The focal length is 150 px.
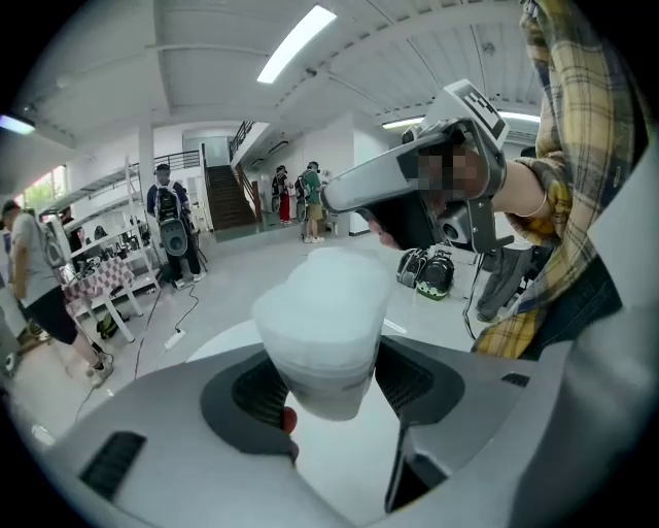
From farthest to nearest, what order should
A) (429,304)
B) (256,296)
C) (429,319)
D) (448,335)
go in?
(256,296) → (429,304) → (429,319) → (448,335)

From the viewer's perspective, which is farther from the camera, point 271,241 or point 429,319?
point 271,241

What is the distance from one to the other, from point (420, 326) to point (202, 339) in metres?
1.792

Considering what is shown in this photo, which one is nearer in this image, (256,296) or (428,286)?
(428,286)

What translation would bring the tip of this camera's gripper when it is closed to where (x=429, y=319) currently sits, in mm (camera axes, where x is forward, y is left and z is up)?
(1049, -835, -428)

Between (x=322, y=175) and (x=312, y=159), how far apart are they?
0.614m

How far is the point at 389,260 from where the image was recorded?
234.8 centimetres

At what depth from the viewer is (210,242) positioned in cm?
270.5

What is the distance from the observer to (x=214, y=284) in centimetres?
177.6

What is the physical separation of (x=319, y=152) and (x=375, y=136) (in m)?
1.418

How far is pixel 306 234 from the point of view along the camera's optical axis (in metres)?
3.351

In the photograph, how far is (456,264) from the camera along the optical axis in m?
2.040

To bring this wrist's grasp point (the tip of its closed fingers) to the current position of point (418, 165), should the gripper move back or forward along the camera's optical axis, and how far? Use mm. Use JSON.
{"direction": "back", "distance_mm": 21}

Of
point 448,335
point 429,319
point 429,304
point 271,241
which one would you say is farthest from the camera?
point 271,241

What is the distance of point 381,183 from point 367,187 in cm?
1.0

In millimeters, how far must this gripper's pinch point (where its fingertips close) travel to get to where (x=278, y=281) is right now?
1875

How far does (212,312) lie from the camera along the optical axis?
1297mm

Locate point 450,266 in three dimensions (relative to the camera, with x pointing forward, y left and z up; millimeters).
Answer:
(1291, -1153, -36)

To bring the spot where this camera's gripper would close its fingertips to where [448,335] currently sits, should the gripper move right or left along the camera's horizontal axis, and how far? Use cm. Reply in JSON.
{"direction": "right", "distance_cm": 90.0}

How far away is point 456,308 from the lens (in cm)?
122.0

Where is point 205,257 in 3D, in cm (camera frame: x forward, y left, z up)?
(245.1, 235.6, 10.5)

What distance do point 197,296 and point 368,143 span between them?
424.2 centimetres

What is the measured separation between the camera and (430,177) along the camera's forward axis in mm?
92

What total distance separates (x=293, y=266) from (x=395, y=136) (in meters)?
4.575

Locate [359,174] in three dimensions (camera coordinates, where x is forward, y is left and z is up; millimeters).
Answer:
(98, -20, 61)

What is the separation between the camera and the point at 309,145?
11.707 ft

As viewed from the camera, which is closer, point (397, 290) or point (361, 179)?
point (361, 179)
